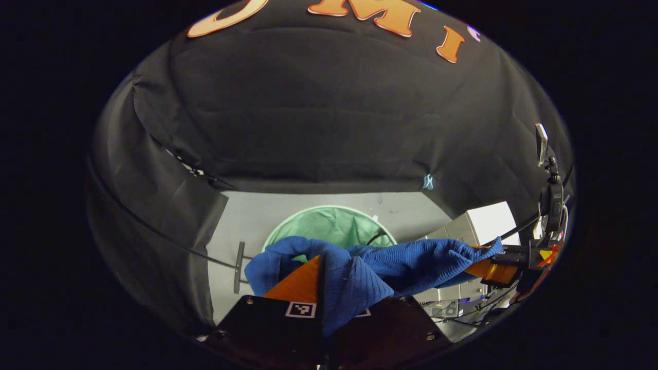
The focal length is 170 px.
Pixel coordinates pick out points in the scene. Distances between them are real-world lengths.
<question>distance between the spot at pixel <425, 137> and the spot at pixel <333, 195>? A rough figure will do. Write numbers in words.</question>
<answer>Twenty-six inches.</answer>
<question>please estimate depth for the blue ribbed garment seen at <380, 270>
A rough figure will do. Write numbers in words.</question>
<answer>Seven inches.</answer>
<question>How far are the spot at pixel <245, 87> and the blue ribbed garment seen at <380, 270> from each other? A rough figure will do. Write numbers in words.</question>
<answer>Twenty-five inches.</answer>
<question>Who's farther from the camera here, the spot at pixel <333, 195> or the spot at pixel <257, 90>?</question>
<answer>The spot at pixel <333, 195>.</answer>
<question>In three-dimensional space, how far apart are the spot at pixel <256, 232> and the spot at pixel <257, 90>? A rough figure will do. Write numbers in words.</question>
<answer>Thirty inches.</answer>
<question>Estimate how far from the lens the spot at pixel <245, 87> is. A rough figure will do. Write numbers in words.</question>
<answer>Fifteen inches.</answer>
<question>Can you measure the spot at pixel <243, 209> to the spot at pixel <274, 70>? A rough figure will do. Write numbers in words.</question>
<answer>Thirty-three inches.</answer>
